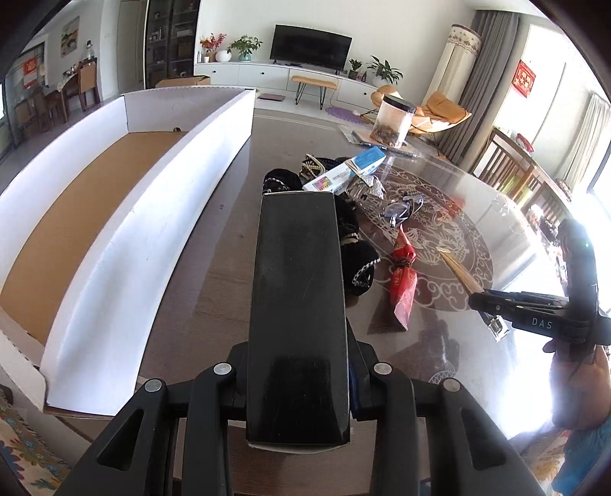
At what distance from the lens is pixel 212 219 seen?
25.8cm

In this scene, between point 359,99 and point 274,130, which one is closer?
point 274,130

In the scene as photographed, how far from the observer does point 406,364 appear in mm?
199

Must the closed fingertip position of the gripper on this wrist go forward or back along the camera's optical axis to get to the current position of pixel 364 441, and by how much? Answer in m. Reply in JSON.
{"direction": "forward", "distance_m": 0.020}

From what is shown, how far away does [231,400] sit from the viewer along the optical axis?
6.7 centimetres

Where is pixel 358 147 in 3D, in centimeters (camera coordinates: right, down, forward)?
(12.8, -25.8, 46.0)

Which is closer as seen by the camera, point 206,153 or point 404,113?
point 206,153

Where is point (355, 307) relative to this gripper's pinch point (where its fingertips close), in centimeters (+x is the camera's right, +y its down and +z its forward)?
(5.5, 0.8, 9.6)

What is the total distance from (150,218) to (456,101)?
3.12 m

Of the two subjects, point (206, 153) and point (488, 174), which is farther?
point (488, 174)

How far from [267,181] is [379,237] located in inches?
6.21

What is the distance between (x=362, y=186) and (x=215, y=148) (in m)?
0.18

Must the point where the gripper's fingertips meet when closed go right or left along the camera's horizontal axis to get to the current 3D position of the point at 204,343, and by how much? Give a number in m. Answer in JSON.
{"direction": "left", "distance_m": 0.080}

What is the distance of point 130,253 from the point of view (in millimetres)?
129

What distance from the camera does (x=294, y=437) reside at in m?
0.06

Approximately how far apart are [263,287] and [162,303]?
0.15 metres

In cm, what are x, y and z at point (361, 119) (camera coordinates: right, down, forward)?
(64.7, -152.8, 207.2)

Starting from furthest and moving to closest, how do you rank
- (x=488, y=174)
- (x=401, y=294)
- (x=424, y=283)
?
(x=488, y=174), (x=424, y=283), (x=401, y=294)

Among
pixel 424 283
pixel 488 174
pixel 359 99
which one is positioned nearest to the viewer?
pixel 424 283

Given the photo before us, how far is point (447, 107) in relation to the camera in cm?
155.6

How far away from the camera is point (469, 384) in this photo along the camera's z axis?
0.19m

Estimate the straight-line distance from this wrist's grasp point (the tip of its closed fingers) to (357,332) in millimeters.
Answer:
101

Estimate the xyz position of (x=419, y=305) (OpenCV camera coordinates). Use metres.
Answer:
(0.136, 0.047, 0.242)

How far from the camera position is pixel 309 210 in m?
0.10

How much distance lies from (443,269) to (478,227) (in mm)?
220

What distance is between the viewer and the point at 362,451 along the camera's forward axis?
14.4 cm

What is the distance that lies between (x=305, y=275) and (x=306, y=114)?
2327 mm
